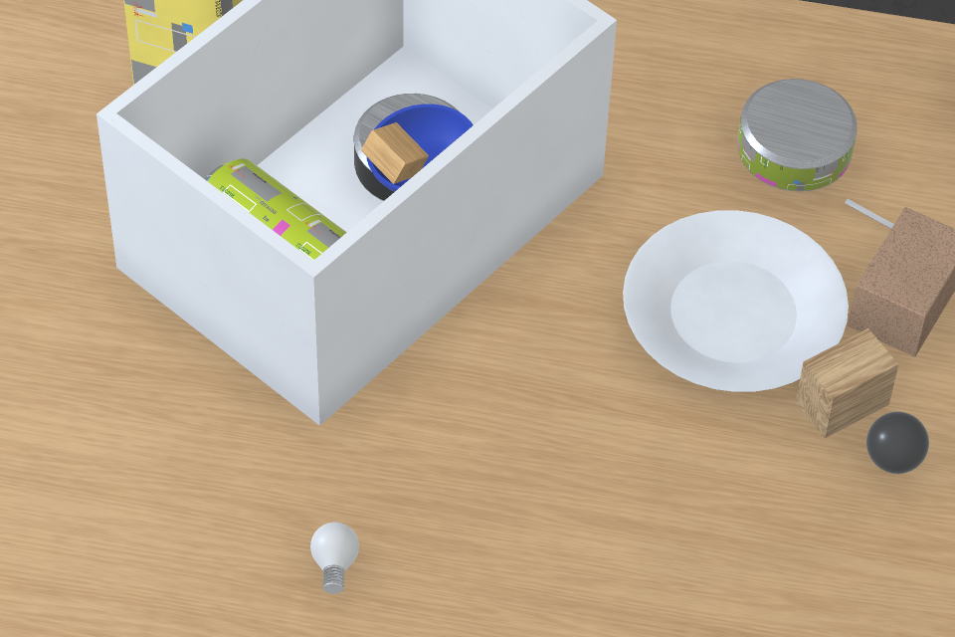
The camera depth at the plate at pixel [734, 300] is 6.7 ft.
The camera sees the box at pixel [906, 283] at a depth of 6.6 ft.
Seen from the camera, the bulb at pixel [334, 553] lies at a depth of 6.2 ft.
